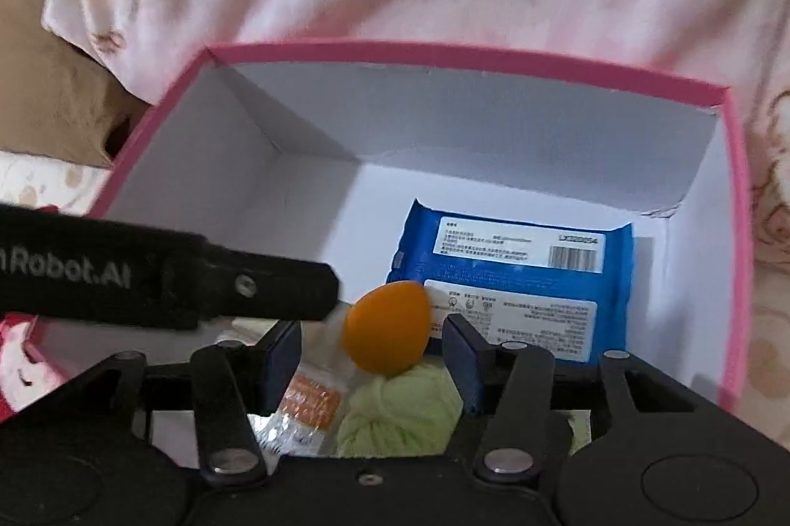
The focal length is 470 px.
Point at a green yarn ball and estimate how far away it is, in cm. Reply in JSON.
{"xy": [398, 411], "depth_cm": 16.4}
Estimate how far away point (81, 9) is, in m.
0.309
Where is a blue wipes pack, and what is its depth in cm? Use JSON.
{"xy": [520, 270], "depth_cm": 22.8}
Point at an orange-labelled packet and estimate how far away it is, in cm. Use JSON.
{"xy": [313, 398], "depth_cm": 21.2}
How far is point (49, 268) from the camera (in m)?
0.067
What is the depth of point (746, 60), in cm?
14.8
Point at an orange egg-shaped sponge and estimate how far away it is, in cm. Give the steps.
Position in the image: (389, 328)
Endpoints: (345, 316), (429, 336)
Apparent span = √((429 - 345)² + (336 - 316)²) = 86 px
Actual span ≈ 4.1 cm
Depth = focal length · actual span / apparent span = 470 · 4.1 / 86 = 22.4 cm
